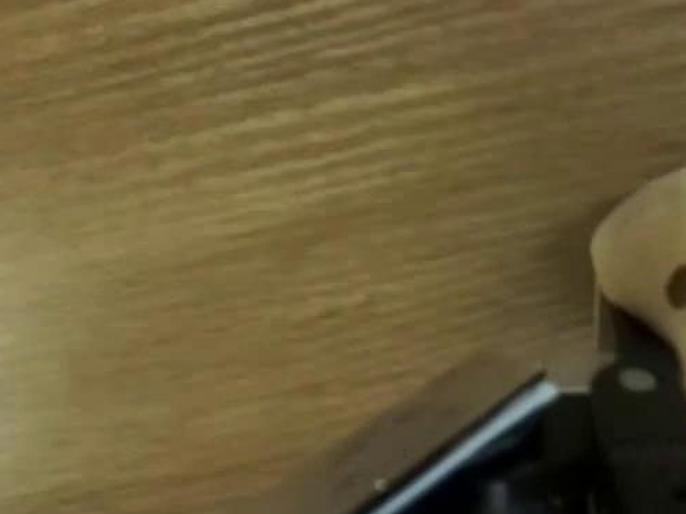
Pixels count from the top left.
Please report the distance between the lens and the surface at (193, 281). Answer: around 19.1 cm
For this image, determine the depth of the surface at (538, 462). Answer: around 11.4 cm
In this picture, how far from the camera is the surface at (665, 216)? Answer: around 15.2 cm
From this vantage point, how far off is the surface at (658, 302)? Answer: around 14.6 cm
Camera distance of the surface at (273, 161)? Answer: around 18.2 cm
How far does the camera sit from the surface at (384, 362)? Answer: around 19.2 cm
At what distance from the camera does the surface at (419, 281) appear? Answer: around 18.5 cm
